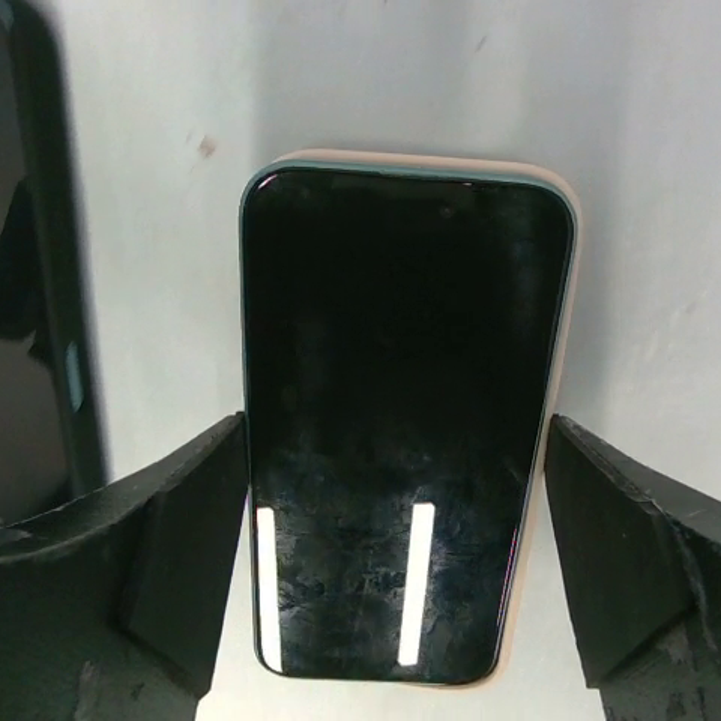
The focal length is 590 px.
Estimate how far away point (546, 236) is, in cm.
12.7
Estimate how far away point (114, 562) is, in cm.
7.8
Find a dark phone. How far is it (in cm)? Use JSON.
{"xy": [404, 292], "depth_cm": 13.2}
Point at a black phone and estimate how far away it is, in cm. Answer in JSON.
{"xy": [11, 446], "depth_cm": 17.3}
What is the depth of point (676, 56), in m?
0.126
